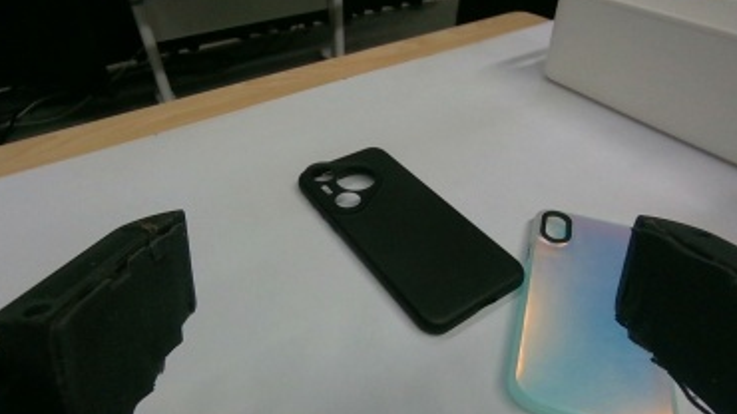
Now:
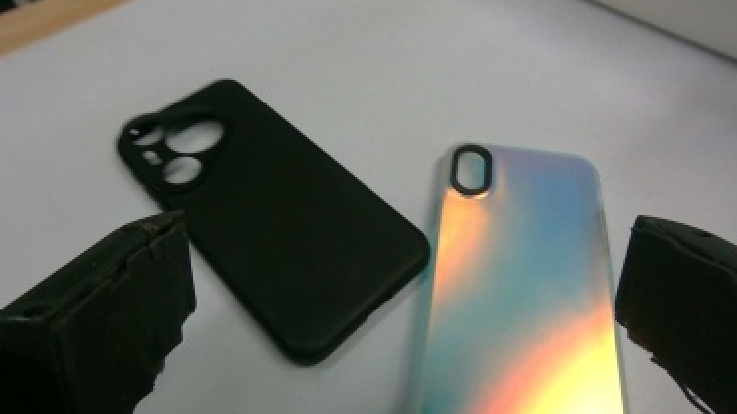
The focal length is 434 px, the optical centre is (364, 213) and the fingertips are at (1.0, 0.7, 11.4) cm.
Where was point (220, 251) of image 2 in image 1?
[374, 253]
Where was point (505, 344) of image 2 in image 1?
[580, 341]
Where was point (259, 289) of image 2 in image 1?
[402, 280]
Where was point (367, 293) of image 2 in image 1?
[477, 295]
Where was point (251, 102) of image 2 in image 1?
[394, 164]
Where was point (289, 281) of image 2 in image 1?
[423, 278]
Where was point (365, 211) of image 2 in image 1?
[477, 242]
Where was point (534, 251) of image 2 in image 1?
[602, 284]
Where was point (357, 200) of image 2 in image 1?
[471, 234]
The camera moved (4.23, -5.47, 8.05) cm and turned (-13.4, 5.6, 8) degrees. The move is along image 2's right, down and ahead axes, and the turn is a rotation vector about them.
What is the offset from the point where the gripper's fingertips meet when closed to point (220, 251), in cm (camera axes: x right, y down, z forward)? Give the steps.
Same point in image 1: (374, 253)
Lens distortion: small
With the camera's turn undone = (374, 253) rotated by (13.4, -5.6, -8) degrees = (330, 152)
Parallax in x = 330 − 220 = 110 px
Pixels from centre = 330 − 364 = -34 px
Depth = (focal length × move right − pixels from centre × move ahead) / parallax = (434 × 4.23 − (-34) × 8.05) / 110 = (1835.82 − (-273.7)) / 110 = 2109.52 / 110 = 19.2 cm
Right of the camera = (x − centre x) × depth / focal length = (220 − 364) × 19.2 / 434 = -6.4 cm
Down from the camera = (y − centre y) × depth / focal length = (251 − 213) × 19.2 / 434 = 1.7 cm
From the fingertips = (right, down, depth) − fingertips = (-6.4, 1.7, 19.2) − (1.0, 0.7, 11.4) = (-7.4, 1.0, 7.8) cm
Would closing now pinch that exact spot? no
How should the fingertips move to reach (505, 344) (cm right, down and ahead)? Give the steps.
Same point in image 1: (580, 341)
Lens distortion: small
With the camera's turn undone = (580, 341) rotated by (13.4, -5.6, -8) degrees = (531, 207)
Parallax in y = 207 − 344 = -137 px
Pixels from centre = 207 − 213 = -6 px
Depth = (focal length × move down − pixels from centre × move ahead) / parallax = (434 × (-5.47) − (-6) × 8.05) / (-137) = (-2373.98 − (-48.3)) / (-137) = -2325.68 / (-137) = 17.0 cm
Right of the camera = (x − centre x) × depth / focal length = (505 − 364) × 17.0 / 434 = 5.5 cm
Down from the camera = (y − centre y) × depth / focal length = (344 − 213) × 17.0 / 434 = 5.1 cm
From the fingertips = (right, down, depth) − fingertips = (5.5, 5.1, 17.0) − (1.0, 0.7, 11.4) = (4.5, 4.4, 5.6) cm
Would closing now pinch that exact spot? no
